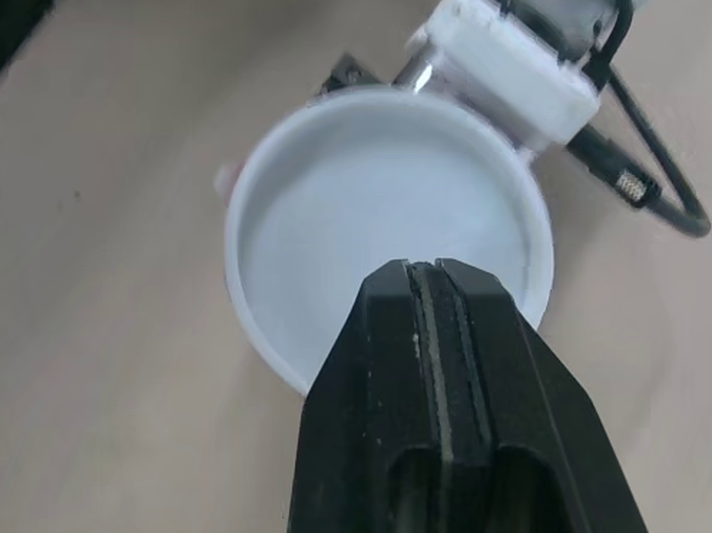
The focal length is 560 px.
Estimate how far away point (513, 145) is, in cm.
15.3
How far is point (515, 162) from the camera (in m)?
0.12
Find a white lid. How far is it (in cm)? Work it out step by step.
Location: (373, 176)
Endpoints: (226, 270), (534, 181)
Size in pixels = √((534 - 226)² + (270 - 181)²) = 321 px
Physical size ≈ 6.9 cm
Depth = focal length × physical size / size in pixels = 560 × 6.9 / 321 = 12.0 cm
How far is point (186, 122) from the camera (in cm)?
26.0
